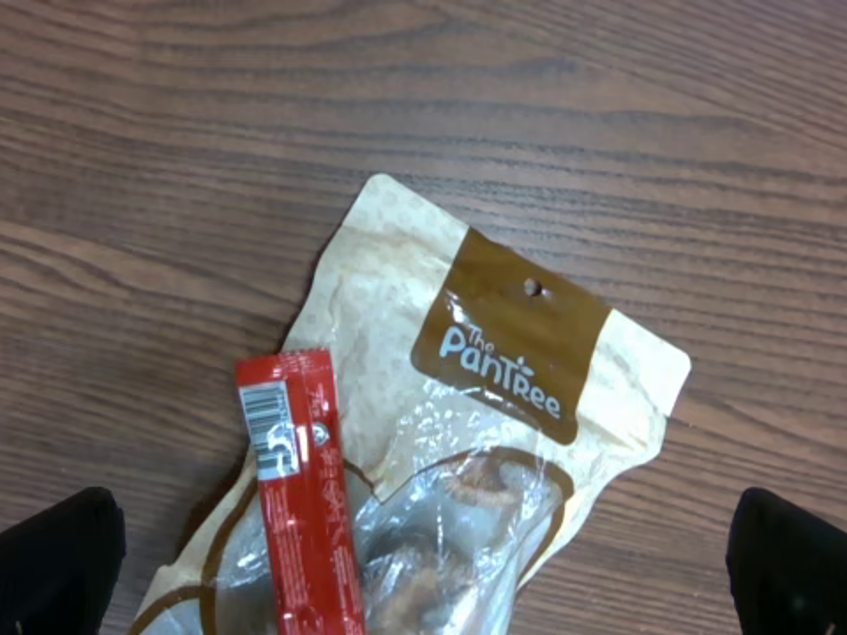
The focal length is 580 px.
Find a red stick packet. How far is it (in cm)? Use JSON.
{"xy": [286, 381], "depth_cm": 20.0}
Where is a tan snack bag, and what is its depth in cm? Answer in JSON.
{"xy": [510, 387], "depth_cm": 20.7}
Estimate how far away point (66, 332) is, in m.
0.210
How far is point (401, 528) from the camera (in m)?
0.208
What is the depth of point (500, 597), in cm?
21.7
